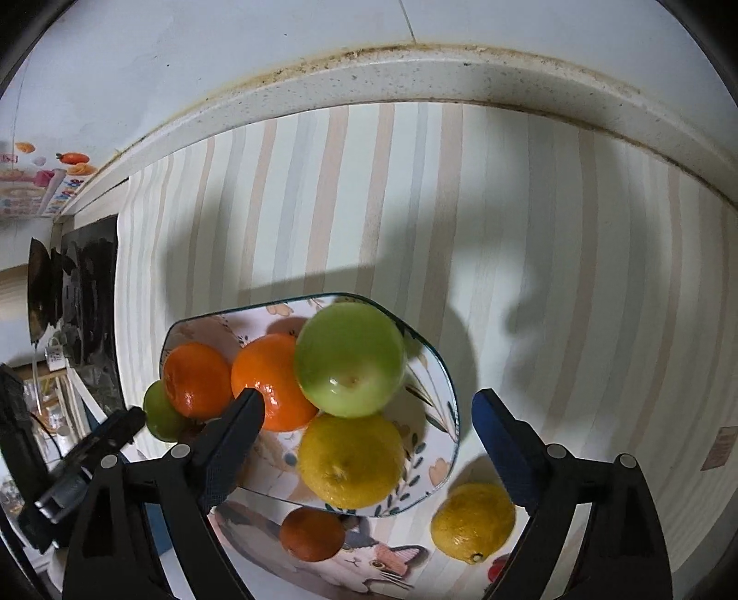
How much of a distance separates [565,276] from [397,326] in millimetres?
107

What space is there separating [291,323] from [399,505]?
0.464 feet

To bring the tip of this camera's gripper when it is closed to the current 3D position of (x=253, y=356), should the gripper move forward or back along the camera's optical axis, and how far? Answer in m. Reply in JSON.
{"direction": "forward", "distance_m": 0.023}

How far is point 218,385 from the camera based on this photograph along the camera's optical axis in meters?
0.190

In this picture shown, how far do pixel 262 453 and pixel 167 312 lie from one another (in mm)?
181

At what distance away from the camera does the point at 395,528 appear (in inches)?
7.58

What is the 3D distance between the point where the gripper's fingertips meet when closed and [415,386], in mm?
44

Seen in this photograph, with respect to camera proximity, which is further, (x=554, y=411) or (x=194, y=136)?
(x=194, y=136)

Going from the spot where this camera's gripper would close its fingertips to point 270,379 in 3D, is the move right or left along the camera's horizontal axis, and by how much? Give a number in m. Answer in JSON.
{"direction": "left", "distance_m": 0.054}

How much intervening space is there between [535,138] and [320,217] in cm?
15.6

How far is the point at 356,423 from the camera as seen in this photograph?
14.2cm

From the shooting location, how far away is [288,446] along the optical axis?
20.6cm

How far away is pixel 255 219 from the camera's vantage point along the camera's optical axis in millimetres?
205

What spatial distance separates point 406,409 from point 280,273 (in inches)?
5.07

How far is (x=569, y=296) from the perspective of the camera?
13.9cm

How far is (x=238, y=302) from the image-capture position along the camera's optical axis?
217 mm

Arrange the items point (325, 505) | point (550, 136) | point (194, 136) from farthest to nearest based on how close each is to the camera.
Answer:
1. point (194, 136)
2. point (325, 505)
3. point (550, 136)

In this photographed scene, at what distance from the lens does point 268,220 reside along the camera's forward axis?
0.201 m

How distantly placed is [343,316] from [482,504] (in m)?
0.138

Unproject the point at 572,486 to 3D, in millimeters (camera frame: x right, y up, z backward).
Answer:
(55, -46, -51)

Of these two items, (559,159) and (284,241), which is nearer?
(559,159)

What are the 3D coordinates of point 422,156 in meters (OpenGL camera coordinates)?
(0.035, 0.100, -0.160)

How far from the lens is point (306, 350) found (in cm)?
13.1

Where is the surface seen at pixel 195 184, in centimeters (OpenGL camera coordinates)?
(-17.1, 12.9, -22.7)

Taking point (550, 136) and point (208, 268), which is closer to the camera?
point (550, 136)

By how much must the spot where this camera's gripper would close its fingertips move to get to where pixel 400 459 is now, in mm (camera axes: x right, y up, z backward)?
(18, -44, -14)

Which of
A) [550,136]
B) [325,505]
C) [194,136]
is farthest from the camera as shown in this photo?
[194,136]
